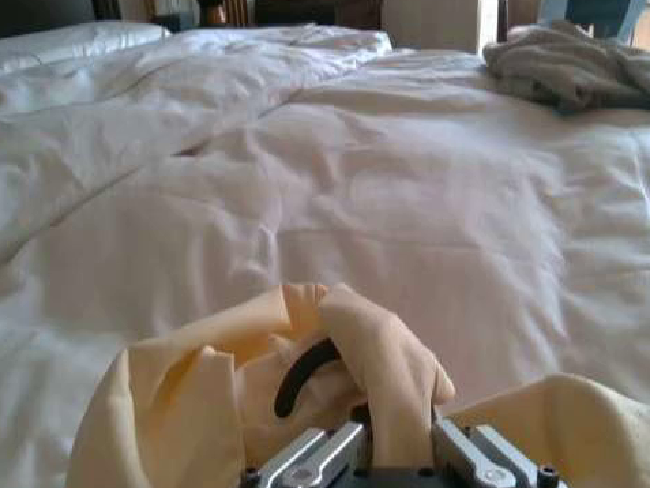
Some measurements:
camera range to point x=160, y=331 (metres): 0.377
point x=566, y=171 observed depth (metres): 0.517
point x=275, y=188 camera distance (metres): 0.545
dist point x=275, y=188 to point x=8, y=383 (metres): 0.298
point x=7, y=251 or point x=138, y=468 in front: point x=138, y=468
point-to-point distance point x=138, y=468–point x=566, y=171 (metres): 0.510
